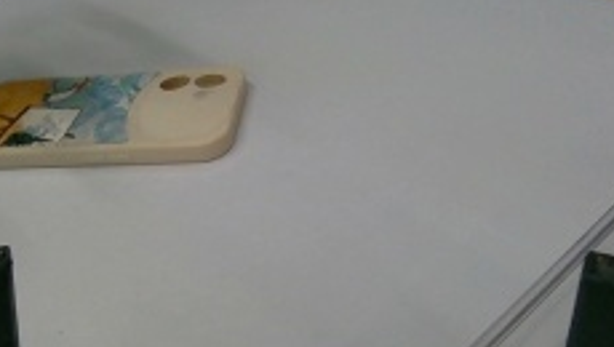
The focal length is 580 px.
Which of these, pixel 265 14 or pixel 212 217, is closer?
pixel 212 217

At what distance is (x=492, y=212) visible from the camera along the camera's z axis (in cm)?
24.9

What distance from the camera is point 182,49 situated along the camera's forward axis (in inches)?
14.92

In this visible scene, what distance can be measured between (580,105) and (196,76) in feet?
0.648

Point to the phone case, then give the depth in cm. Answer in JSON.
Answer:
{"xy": [100, 121], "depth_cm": 30.9}

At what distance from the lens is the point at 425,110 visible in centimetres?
30.6

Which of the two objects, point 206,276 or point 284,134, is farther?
point 284,134

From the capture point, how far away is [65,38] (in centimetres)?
41.3

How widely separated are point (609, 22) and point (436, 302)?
0.226 metres

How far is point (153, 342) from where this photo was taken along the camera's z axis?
0.683ft

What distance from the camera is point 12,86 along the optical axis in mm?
347

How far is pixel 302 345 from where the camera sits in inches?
8.02

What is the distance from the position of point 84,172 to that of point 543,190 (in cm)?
21.7

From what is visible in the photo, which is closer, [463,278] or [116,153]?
[463,278]

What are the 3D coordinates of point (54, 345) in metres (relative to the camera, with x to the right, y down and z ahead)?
(-0.097, 0.066, 0.209)

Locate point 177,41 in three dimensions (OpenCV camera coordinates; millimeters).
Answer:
(-87, -88, 389)

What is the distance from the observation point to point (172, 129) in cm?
29.9

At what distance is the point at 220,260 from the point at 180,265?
17 mm
